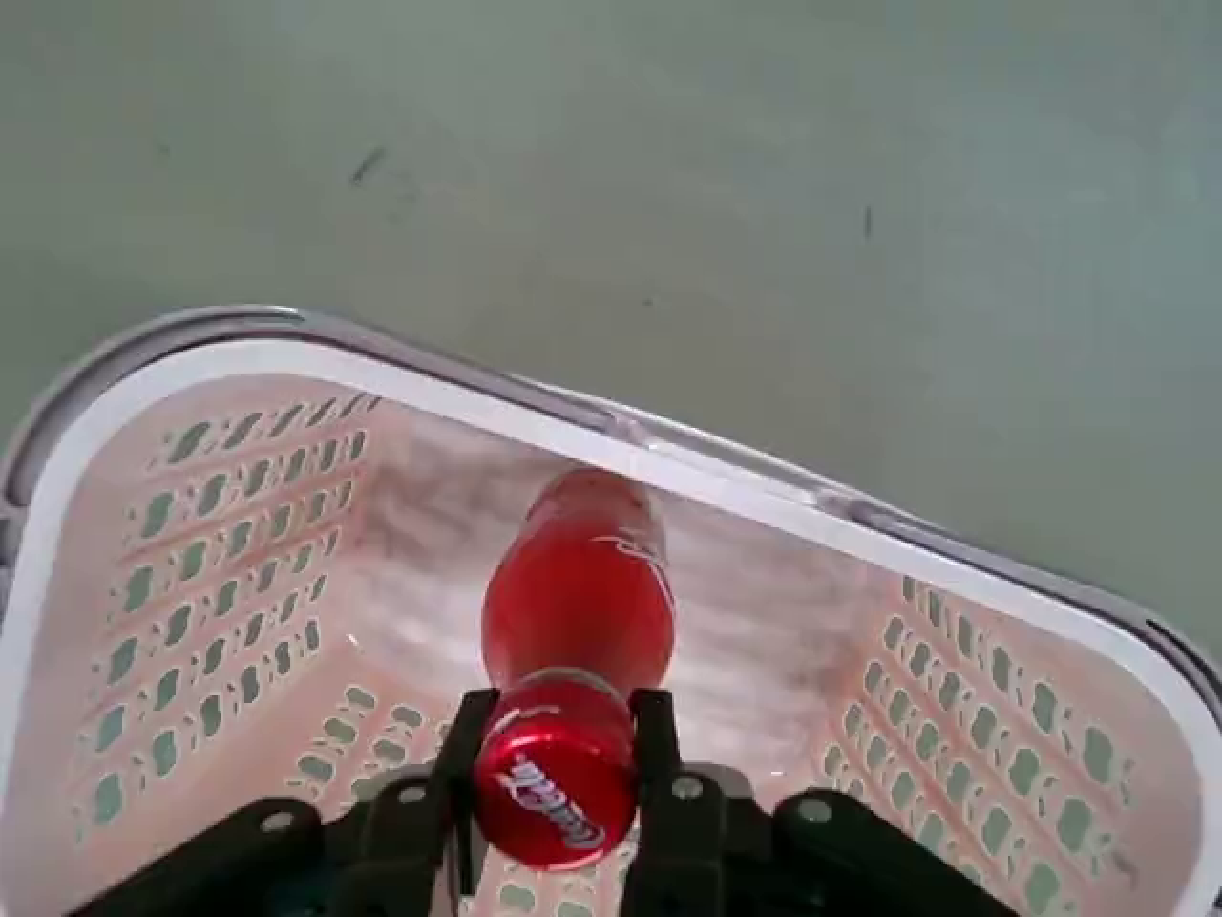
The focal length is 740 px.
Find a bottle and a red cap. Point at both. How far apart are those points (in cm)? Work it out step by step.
Bottle: at (579, 602), depth ~ 16.9 cm
Red cap: at (554, 765), depth ~ 11.6 cm
Difference across the image ~ 1.6 cm
Depth difference = 16.9 - 11.6 = 5.3 cm
Straight-line distance = sqrt(difference across the image**2 + depth difference**2) = sqrt(1.6**2 + 5.3**2) = 5.5 cm
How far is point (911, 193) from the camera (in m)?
0.29
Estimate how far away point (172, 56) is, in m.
0.29
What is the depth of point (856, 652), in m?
0.34
